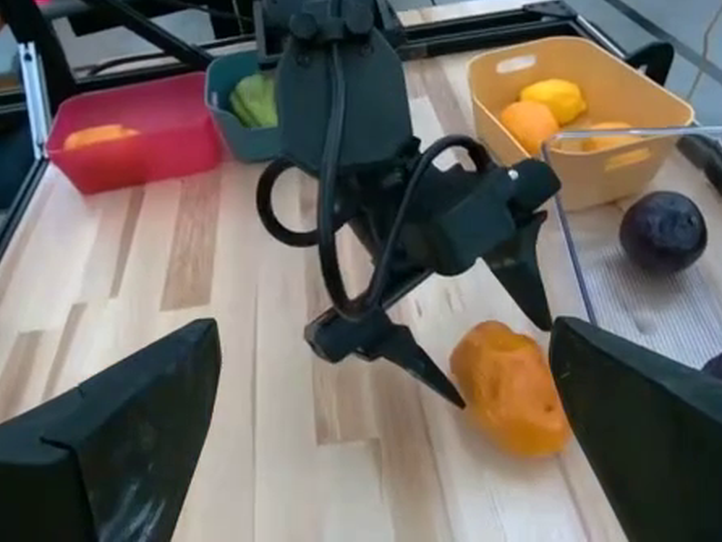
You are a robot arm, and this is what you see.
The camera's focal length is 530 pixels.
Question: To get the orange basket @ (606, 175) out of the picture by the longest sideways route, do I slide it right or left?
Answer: Left.

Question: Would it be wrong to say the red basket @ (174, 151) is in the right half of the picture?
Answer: Yes.

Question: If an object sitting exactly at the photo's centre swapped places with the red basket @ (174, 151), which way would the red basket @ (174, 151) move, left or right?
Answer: Right.

